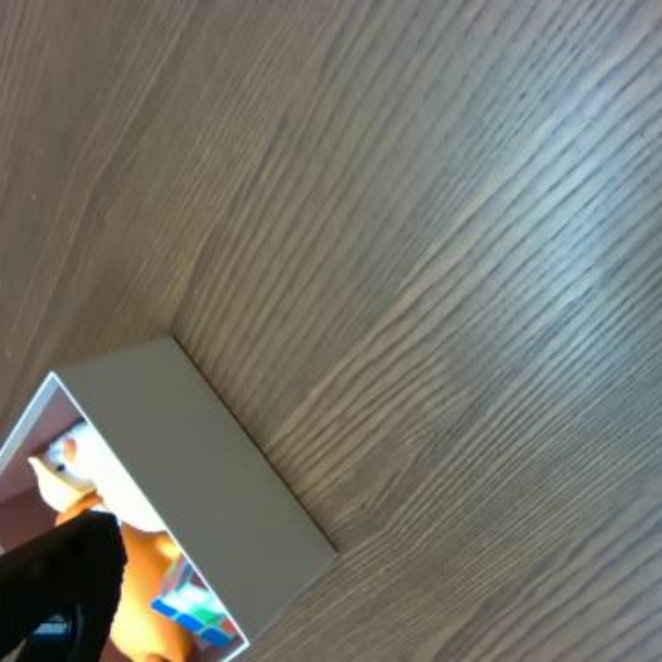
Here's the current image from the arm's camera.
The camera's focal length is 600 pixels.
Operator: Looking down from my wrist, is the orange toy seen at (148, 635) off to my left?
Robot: Yes
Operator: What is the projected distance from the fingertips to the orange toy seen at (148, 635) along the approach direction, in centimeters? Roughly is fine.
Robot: About 21 cm, forward only.
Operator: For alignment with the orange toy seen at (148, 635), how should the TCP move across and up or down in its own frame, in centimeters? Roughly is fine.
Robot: Move 17 cm to the left and 29 cm down.
